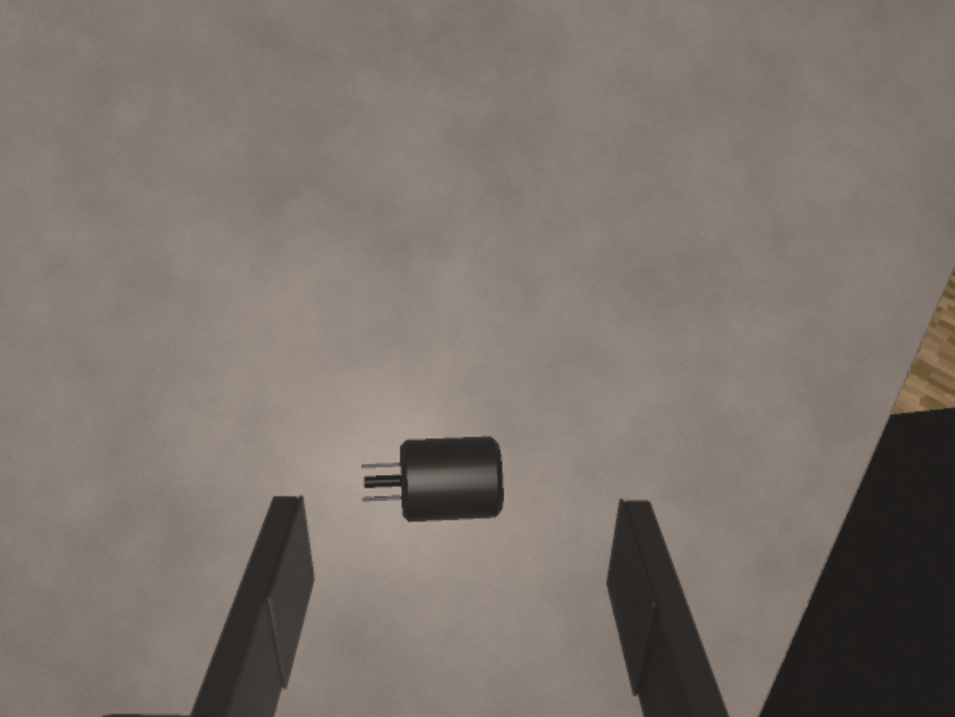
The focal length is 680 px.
to point at point 538,98 how must the gripper move in left right and up down
Use mm.

right: 34; up: 59

In which direction and by how much should the end effector translate sideways to align with point 189,348? Use mm.

left: 115

Hey, is the plug within 49 millimeters of your fingertips right now?

No.

